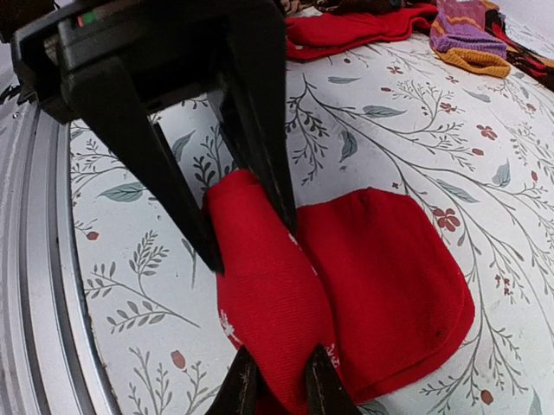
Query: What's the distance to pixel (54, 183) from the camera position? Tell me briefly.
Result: The range from the camera to pixel (54, 183) is 171 mm.
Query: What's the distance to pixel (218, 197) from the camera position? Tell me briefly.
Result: The range from the camera to pixel (218, 197) is 100 mm.
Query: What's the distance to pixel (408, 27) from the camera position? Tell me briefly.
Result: The range from the camera to pixel (408, 27) is 247 mm.
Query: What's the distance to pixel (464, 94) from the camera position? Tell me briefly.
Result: The range from the camera to pixel (464, 94) is 200 mm.
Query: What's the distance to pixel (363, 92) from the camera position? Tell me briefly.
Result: The range from the camera to pixel (363, 92) is 201 mm.
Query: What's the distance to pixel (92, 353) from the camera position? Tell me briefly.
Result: The range from the camera to pixel (92, 353) is 109 mm.
